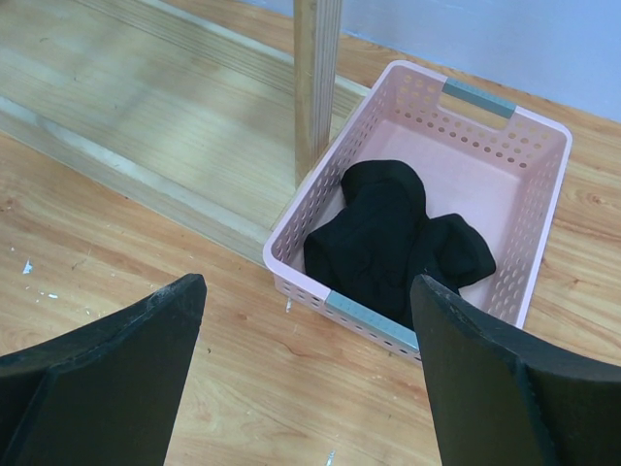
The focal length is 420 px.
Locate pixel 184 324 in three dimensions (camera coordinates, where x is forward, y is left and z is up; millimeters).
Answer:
(129, 38, -28)

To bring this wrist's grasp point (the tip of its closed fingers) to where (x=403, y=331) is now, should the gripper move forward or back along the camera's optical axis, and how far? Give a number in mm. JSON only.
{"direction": "forward", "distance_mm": 160}

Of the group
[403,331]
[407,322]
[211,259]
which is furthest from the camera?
[211,259]

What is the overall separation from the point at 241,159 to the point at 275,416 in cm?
27.4

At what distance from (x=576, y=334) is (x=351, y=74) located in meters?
0.414

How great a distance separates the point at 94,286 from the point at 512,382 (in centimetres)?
41.0

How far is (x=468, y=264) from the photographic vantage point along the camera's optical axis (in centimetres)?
38.7

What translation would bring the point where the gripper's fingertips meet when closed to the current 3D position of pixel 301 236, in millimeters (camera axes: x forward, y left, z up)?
(256, 7, 15)

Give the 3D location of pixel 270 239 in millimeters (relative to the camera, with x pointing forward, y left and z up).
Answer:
(342, 32, -5)

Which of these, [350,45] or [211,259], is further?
[350,45]

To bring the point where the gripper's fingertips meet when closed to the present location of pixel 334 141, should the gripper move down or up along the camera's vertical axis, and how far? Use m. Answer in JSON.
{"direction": "up", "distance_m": 0.109}

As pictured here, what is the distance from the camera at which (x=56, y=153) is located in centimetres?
45.4

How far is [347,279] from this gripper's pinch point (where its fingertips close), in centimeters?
23.2

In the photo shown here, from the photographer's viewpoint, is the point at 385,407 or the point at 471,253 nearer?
the point at 385,407

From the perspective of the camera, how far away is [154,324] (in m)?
0.107

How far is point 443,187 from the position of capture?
1.572ft

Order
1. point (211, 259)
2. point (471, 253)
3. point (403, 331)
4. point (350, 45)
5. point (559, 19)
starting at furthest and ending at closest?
point (350, 45)
point (559, 19)
point (211, 259)
point (471, 253)
point (403, 331)

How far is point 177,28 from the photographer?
1.774ft

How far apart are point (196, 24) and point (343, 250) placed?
0.357 metres

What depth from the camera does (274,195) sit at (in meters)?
0.458

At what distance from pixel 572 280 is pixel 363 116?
0.283m

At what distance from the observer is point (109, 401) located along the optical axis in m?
0.085

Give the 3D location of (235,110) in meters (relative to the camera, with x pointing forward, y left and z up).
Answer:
(0.515, 0.092, 0.151)

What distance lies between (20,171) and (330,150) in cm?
34.0

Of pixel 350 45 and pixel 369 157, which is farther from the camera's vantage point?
pixel 350 45

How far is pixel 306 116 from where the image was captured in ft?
1.138

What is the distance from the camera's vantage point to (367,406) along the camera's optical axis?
0.362 meters
